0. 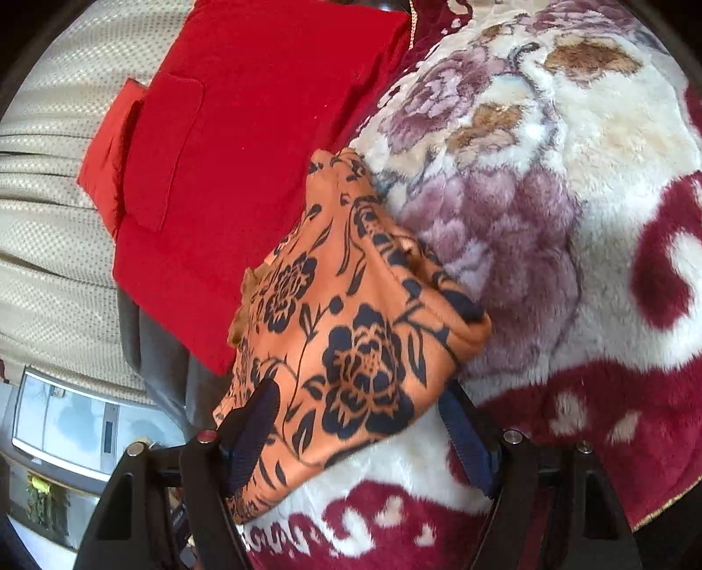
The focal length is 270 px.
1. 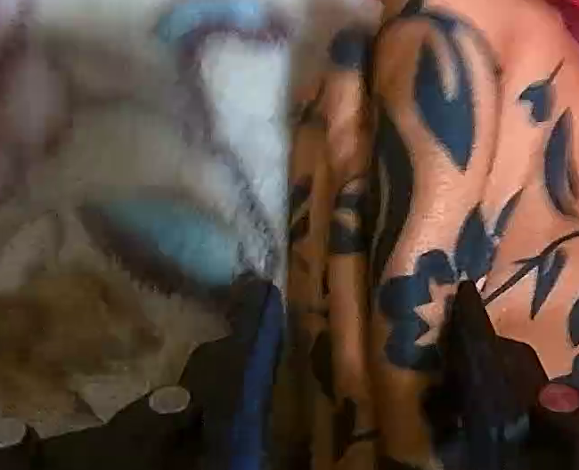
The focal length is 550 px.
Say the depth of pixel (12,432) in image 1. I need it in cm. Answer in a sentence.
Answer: The camera sees pixel (12,432) in image 1 at a depth of 7.5 centimetres.
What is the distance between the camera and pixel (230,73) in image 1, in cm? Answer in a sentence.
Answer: From where the picture was taken, pixel (230,73) in image 1 is about 14.9 centimetres away.
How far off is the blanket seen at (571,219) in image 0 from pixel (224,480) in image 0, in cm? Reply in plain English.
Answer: Straight-line distance, pixel (224,480) in image 0 to the blanket seen at (571,219) in image 0: 16.3 centimetres.
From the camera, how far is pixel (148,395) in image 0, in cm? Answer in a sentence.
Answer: Pixel (148,395) in image 0 lies at roughly 81.2 centimetres from the camera.
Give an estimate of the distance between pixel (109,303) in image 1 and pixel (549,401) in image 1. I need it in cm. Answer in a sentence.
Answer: The real-world distance between pixel (109,303) in image 1 and pixel (549,401) in image 1 is approximately 9.2 centimetres.
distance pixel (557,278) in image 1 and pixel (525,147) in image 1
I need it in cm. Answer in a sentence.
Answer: The real-world distance between pixel (557,278) in image 1 and pixel (525,147) in image 1 is approximately 3.9 centimetres.
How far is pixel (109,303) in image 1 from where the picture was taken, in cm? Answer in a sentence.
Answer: The camera's distance to pixel (109,303) in image 1 comes out to 12.0 centimetres.
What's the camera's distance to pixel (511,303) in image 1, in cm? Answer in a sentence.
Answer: The depth of pixel (511,303) in image 1 is 13.7 centimetres.
